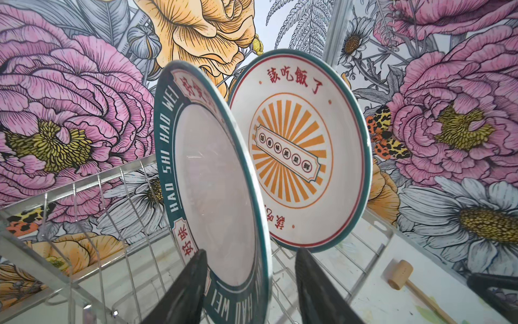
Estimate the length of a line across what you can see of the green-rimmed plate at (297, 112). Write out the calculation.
Real size ≈ 17.0 cm
Opposite edges: (277, 50), (338, 242)
Size in the image = √((338 − 277)² + (242 − 50)²) = 201 px
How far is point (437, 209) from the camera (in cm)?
50.5
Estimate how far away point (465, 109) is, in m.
0.41
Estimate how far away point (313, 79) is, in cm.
15.7
